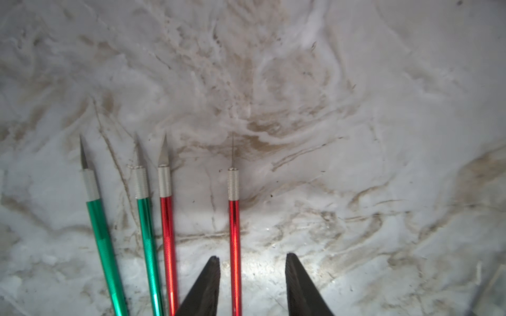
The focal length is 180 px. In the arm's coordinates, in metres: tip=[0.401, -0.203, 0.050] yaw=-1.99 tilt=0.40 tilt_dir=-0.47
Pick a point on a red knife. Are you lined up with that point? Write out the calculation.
Red knife: pixel (234, 218)
Going straight down, the gripper lands at: (249, 232)
Offset right in the image ≈ -0.011 m
Offset up in the image ≈ 0.012 m
Image right, in the arm's axes = (cos(yaw), sin(yaw)) = (cos(-1.99), sin(-1.99)) = (-0.407, -0.913)
Image up, in the arm's axes = (-sin(yaw), cos(yaw)) = (0.913, -0.407)
Move = offset right × image right + offset up × image up = -0.011 × (-0.407, -0.913) + 0.012 × (0.913, -0.407) = (0.015, 0.005) m
Target = tip + move = (0.401, -0.203) + (0.015, 0.005) = (0.416, -0.198) m
Length of the move = √(0.015² + 0.005²) = 0.016 m
Lined up (within 0.02 m)? 0.016 < 0.02, so yes
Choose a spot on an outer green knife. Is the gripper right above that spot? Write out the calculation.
Outer green knife: pixel (99, 232)
Going straight down, the gripper lands at: (249, 232)
Offset right in the image ≈ -0.107 m
Offset up in the image ≈ 0.003 m
Image right, in the arm's axes = (cos(yaw), sin(yaw)) = (cos(-1.99), sin(-1.99)) = (-0.407, -0.913)
Image up, in the arm's axes = (-sin(yaw), cos(yaw)) = (0.913, -0.407)
Move = offset right × image right + offset up × image up = -0.107 × (-0.407, -0.913) + 0.003 × (0.913, -0.407) = (0.046, 0.096) m
Target = tip + move = (0.401, -0.203) + (0.046, 0.096) = (0.447, -0.107) m
Length of the move = √(0.046² + 0.096²) = 0.106 m
Lined up (within 0.02 m)? 0.106 ≥ 0.02, so no
